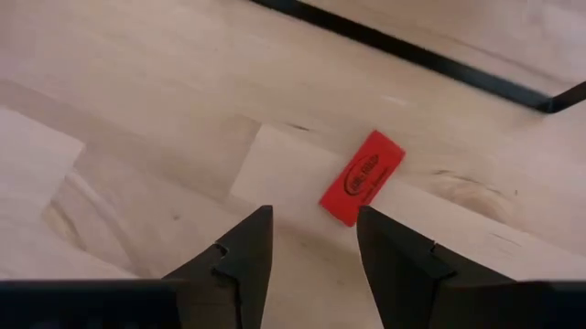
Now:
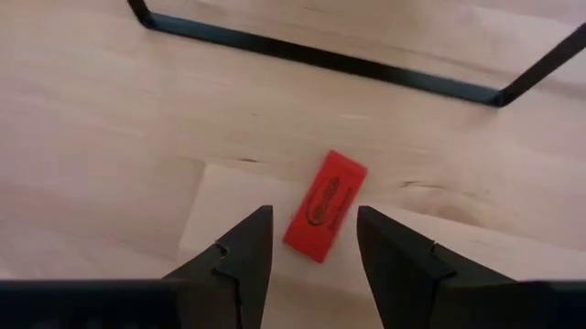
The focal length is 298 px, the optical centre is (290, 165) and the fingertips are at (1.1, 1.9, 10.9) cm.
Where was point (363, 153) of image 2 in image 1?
[404, 138]
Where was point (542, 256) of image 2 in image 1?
[553, 258]
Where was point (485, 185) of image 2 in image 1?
[513, 186]
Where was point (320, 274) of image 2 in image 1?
[348, 236]
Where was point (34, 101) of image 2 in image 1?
[116, 46]
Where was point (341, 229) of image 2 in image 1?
[372, 202]
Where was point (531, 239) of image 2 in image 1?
[546, 242]
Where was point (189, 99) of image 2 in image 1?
[251, 63]
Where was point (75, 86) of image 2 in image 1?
[152, 36]
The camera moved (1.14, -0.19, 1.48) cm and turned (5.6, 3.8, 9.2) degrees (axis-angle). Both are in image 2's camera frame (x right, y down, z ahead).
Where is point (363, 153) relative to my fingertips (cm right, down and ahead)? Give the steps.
Match in image 1: (404, 138)
Lens distortion: small
Corrected for the turn = (404, 138) rotated by (-5.6, -3.8, -9.2) degrees = (378, 152)
Disparity in x = 378 - 363 = 15 px
Pixels from centre = 378 - 290 = 88 px
Depth = (focal length * move right - pixels from centre * move ahead) / disparity = (298 * 1.14 - 88 * 1.48) / 15 = (339.72 - 130.24) / 15 = 209.48 / 15 = 14.0 cm
Right of the camera = (x - centre x) * depth / focal length = (363 - 290) * 14.0 / 298 = 3.4 cm
Down from the camera = (y - centre y) * depth / focal length = (153 - 165) * 14.0 / 298 = -0.6 cm
Offset = (right, down, depth) - fingertips = (3.4, -0.6, 14.0) - (1.1, 1.9, 10.9) = (2.3, -2.5, 3.1) cm
If I closed now, would that point be between the fingertips? no
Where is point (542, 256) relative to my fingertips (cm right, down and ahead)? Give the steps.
Match in image 1: (553, 258)
Lens distortion: small
Corrected for the turn = (553, 258) rotated by (-5.6, -3.8, -9.2) degrees = (540, 243)
Disparity in y = 243 - 256 = -13 px
Pixels from centre = 243 - 165 = 78 px
Depth = (focal length * move down - pixels from centre * move ahead) / disparity = (298 * (-0.19) - 78 * 1.48) / (-13) = (-56.62 - 115.44) / (-13) = -172.06 / (-13) = 13.2 cm
Right of the camera ≈ 11.3 cm
Down from the camera ≈ 4.1 cm
Offset = (right, down, depth) - fingertips = (11.3, 4.1, 13.2) - (1.1, 1.9, 10.9) = (10.2, 2.2, 2.3) cm
If I closed now, would that point be between the fingertips? no
